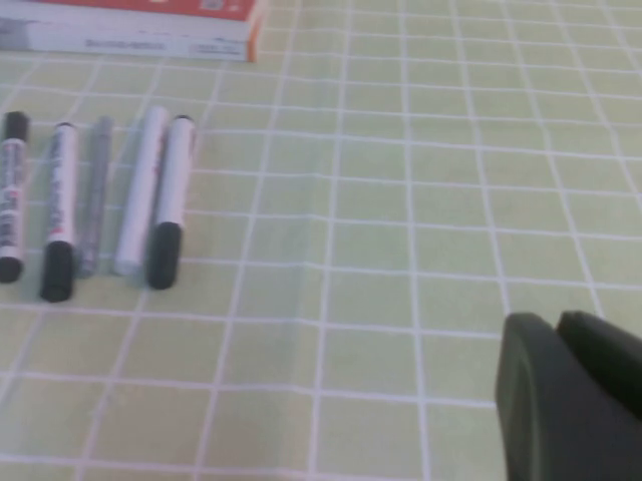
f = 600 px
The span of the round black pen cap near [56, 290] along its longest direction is 3.4 centimetres.
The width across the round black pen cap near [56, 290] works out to 1.5 centimetres.
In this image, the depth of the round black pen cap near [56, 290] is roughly 30.8 centimetres.
